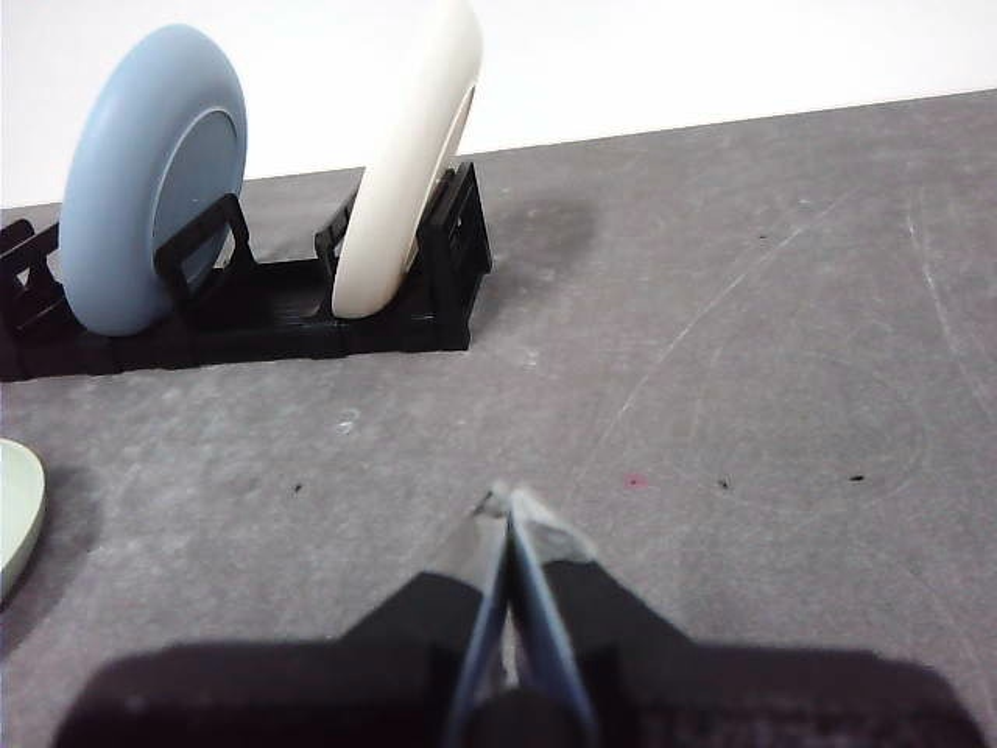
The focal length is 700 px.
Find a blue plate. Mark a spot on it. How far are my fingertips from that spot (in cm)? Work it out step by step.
Where the fingertips would meet: pixel (510, 507), depth ≈ 13.4 cm
Blue plate: pixel (161, 151), depth ≈ 38.1 cm
Forward = object depth - fingertip depth = 38.1 - 13.4 = 24.7 cm
Right of the fingertips ≈ -18.9 cm
Down from the fingertips ≈ -14.5 cm
Straight-line distance = √(forward² + right² + down²) = √(24.7² + (-18.9)² + (-14.5)²) = 34.3 cm
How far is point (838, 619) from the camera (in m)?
0.237
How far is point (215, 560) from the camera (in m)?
0.305
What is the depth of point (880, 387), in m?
0.331
